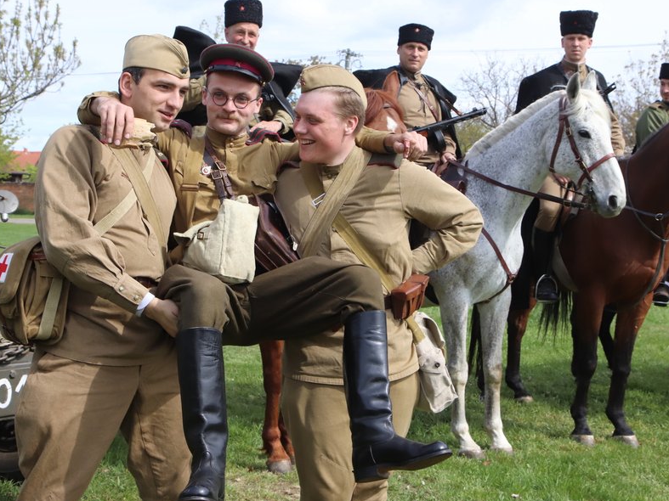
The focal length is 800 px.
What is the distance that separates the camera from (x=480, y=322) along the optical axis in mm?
6312

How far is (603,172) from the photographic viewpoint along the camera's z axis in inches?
227

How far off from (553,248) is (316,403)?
4.57 m

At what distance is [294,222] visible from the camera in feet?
9.81

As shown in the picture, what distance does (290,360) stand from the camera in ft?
9.76

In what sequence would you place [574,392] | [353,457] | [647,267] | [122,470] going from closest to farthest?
[353,457] → [122,470] → [647,267] → [574,392]

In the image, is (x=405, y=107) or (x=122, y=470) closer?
(x=122, y=470)

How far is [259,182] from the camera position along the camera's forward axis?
9.98 feet

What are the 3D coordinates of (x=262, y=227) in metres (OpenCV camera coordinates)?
(-0.26, -0.08, 2.91)

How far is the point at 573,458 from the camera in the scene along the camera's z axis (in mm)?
6055

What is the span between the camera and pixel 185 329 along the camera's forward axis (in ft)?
8.35

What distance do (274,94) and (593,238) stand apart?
2981 mm

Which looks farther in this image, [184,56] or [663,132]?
[663,132]

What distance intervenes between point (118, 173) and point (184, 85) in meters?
0.43

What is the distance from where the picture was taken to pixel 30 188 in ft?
172

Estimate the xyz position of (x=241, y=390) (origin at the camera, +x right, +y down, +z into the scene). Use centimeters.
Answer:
(-94, 142, 811)

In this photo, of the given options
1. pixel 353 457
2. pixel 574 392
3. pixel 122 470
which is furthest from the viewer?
pixel 574 392

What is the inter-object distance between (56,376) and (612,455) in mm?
4845

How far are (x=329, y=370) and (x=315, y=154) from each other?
31.3 inches

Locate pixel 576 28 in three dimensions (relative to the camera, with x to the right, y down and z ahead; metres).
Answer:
(2.25, -2.06, 7.40)

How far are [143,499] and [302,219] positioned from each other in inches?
47.5

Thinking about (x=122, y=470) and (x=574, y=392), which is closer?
(x=122, y=470)

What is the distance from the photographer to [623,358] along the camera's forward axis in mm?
6890
